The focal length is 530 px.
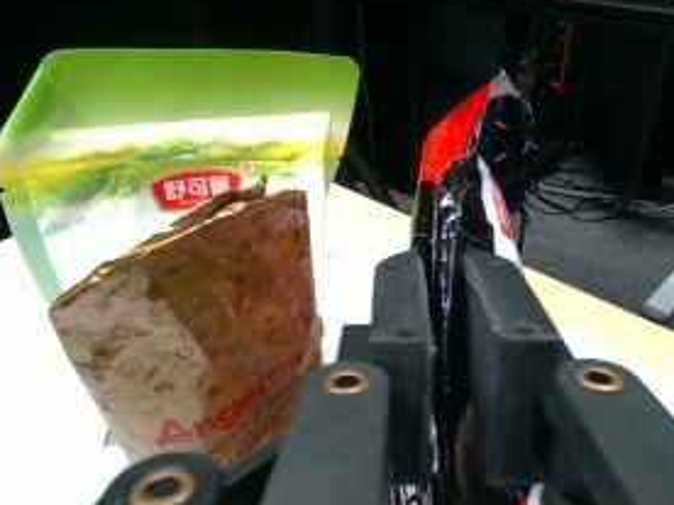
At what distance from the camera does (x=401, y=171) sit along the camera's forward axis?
5.600 ft

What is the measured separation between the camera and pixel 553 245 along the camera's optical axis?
158.4 cm

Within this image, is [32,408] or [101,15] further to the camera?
[101,15]

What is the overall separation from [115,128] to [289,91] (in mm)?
78

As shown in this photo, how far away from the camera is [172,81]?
24.0 centimetres

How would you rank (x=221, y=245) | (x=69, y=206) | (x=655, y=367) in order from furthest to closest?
(x=655, y=367)
(x=69, y=206)
(x=221, y=245)

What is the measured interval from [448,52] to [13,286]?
1288mm

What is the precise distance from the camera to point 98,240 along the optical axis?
0.845 ft

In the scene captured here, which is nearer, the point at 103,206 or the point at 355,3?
the point at 103,206

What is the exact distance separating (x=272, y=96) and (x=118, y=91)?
2.58 inches

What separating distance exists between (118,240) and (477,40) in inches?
53.36

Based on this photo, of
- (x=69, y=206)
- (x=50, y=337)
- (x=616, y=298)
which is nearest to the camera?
(x=69, y=206)

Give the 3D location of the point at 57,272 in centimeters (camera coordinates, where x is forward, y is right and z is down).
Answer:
(25.6, -12.6, 0.9)

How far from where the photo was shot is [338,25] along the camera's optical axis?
137.5 cm

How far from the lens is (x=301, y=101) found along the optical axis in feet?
0.86

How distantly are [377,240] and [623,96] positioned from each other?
142.4 centimetres

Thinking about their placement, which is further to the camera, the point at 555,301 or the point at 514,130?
the point at 514,130

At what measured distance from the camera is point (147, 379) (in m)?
0.18

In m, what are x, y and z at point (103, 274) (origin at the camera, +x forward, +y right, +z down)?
(0.158, -0.065, 0.006)

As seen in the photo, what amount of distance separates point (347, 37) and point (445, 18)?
0.27m

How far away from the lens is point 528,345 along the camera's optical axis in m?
0.07

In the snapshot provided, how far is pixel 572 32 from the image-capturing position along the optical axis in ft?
5.66

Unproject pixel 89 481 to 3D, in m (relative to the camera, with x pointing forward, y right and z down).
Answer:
(0.300, -0.132, 0.124)
